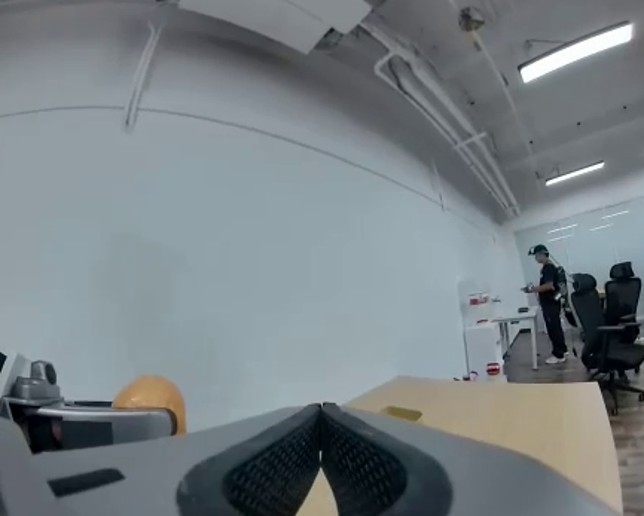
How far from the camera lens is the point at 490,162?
2.257 m

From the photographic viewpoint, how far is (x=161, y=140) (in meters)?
0.718

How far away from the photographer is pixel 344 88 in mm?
1608

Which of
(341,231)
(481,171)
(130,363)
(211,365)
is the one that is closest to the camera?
(130,363)

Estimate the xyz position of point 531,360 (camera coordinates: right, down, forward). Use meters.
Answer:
(2.879, 1.298, 2.165)

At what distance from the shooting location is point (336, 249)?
3.590ft

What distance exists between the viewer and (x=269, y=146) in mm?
1015

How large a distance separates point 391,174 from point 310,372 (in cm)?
147.0

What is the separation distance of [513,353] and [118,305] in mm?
4351

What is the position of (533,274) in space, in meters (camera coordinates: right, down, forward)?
(4.191, 0.183, 3.469)

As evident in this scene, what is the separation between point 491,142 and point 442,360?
3.579 m

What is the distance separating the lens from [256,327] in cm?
76.3

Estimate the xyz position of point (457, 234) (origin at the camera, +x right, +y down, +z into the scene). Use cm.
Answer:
(144.2, -28.7, 220.5)

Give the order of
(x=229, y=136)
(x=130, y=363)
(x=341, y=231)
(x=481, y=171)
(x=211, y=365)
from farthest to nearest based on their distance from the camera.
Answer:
(x=481, y=171) > (x=341, y=231) > (x=229, y=136) > (x=211, y=365) > (x=130, y=363)

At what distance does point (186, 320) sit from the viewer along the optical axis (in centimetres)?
63.2

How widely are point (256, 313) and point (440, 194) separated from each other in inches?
87.03

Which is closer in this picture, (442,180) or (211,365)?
(211,365)

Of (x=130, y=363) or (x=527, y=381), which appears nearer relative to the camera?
(x=130, y=363)

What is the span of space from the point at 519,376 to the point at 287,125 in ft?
10.801

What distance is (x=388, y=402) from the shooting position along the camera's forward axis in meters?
0.809

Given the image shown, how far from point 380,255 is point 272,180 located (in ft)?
2.340

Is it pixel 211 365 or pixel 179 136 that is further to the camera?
pixel 179 136

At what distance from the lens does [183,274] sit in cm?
66.7
